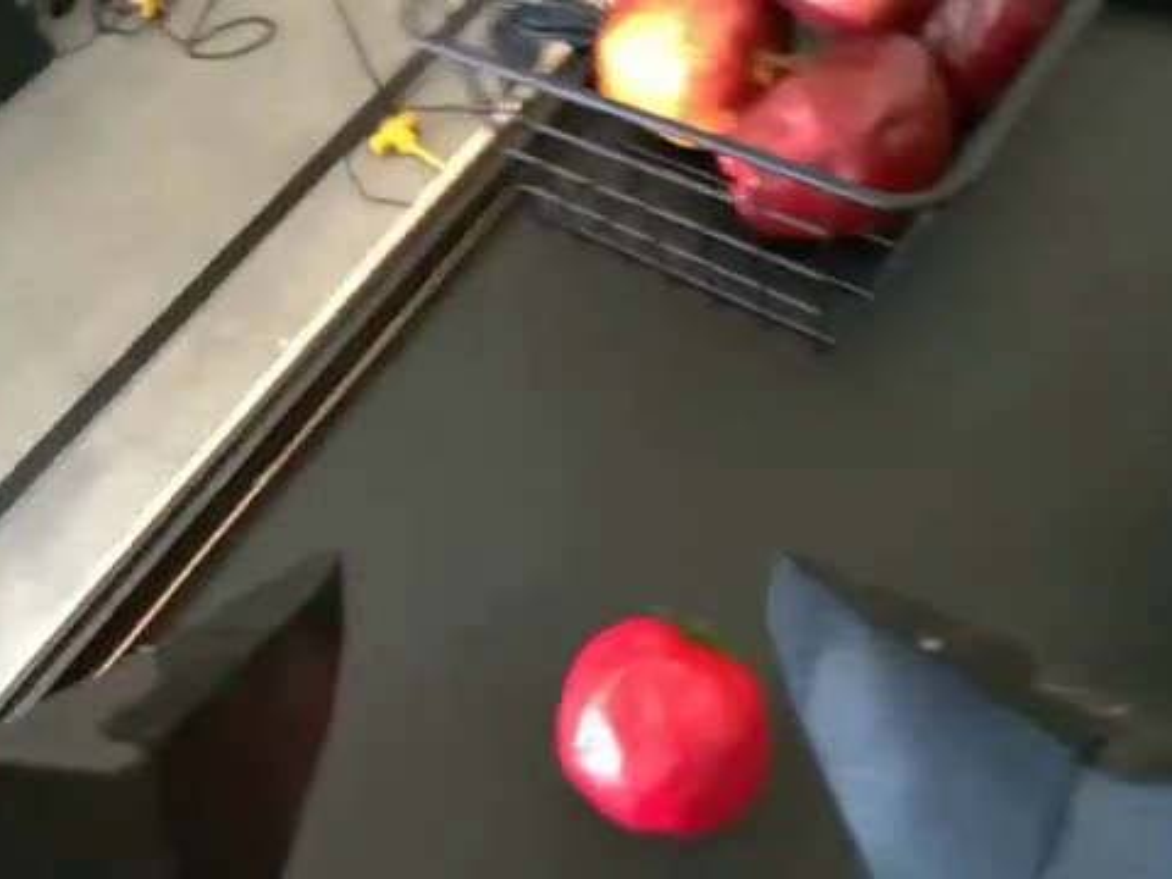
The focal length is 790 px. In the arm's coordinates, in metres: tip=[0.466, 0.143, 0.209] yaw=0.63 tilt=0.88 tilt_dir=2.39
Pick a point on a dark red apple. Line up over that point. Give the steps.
Dark red apple: at (850, 120)
Going straight down, the gripper lands at: (638, 744)
Gap right in the picture ≈ 0.104 m
Gap up in the picture ≈ 0.220 m
Picture right, in the arm's axes = (cos(yaw), sin(yaw)) = (cos(0.63), sin(0.63)) = (0.808, 0.589)
Picture up, in the arm's axes = (-sin(yaw), cos(yaw)) = (-0.589, 0.808)
Move = gap right · picture right + gap up · picture up = 0.104 · (0.808, 0.589) + 0.220 · (-0.589, 0.808) = (-0.046, 0.239) m
New position = tip + move = (0.466, 0.143) + (-0.046, 0.239) = (0.420, 0.382) m
Length of the move = √((-0.046)² + 0.239²) = 0.243 m
Already lined up (within 0.02 m)? 0.243 ≥ 0.02, so no
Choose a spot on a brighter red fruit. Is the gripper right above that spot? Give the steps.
Brighter red fruit: at (660, 731)
Going straight down, the gripper lands at: (638, 744)
Gap right in the picture ≈ 0.007 m
Gap up in the picture ≈ 0.004 m
Picture right, in the arm's axes = (cos(yaw), sin(yaw)) = (cos(0.63), sin(0.63)) = (0.808, 0.589)
Picture up, in the arm's axes = (-sin(yaw), cos(yaw)) = (-0.589, 0.808)
Move = gap right · picture right + gap up · picture up = 0.007 · (0.808, 0.589) + 0.004 · (-0.589, 0.808) = (0.003, 0.007) m
New position = tip + move = (0.466, 0.143) + (0.003, 0.007) = (0.469, 0.150) m
Length of the move = √(0.003² + 0.007²) = 0.008 m
Lined up (within 0.02 m)? 0.008 < 0.02, so yes
